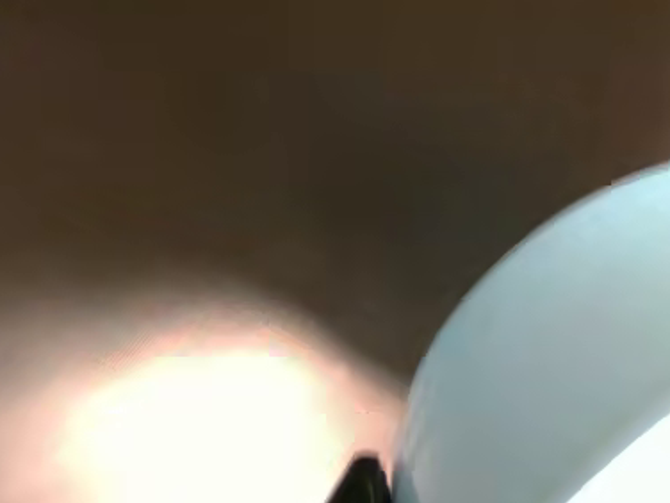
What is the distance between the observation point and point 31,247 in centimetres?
9.8

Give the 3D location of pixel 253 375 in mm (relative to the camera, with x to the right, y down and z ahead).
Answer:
(-16, 25, 118)

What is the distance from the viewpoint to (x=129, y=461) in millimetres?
115

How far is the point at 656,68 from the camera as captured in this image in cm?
12.6

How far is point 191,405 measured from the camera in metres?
0.12

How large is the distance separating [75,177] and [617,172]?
0.11 meters

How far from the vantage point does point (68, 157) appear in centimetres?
9.6

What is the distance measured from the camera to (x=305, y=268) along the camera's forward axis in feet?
0.38

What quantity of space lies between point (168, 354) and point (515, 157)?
0.08 meters

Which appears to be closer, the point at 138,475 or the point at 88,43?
the point at 88,43

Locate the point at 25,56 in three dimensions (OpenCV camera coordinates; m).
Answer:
(-0.045, -0.028, 0.090)

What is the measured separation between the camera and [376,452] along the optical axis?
0.13 metres

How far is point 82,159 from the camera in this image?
0.10 meters

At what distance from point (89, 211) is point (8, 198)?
0.45 inches

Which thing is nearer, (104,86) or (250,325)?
(104,86)

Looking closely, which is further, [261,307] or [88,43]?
[261,307]

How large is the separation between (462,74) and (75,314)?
0.08 metres

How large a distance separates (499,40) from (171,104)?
0.06 metres

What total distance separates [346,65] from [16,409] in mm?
84

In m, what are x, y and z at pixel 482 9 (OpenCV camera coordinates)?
(0.028, -0.046, 0.109)

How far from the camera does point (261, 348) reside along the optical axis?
117 mm
